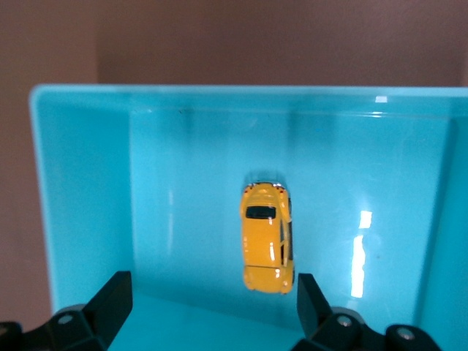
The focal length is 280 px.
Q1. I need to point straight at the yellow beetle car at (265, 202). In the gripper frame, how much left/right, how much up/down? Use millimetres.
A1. right: 37 and up: 28

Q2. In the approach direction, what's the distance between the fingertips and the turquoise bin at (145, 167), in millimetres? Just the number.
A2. 148

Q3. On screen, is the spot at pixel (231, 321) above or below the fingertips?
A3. below

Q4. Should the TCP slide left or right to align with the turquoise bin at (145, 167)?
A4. left

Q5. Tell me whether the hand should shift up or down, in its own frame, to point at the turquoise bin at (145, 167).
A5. up

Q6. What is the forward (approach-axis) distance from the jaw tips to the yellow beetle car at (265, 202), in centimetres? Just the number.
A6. 8.4

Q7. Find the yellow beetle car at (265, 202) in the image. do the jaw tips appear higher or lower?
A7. lower

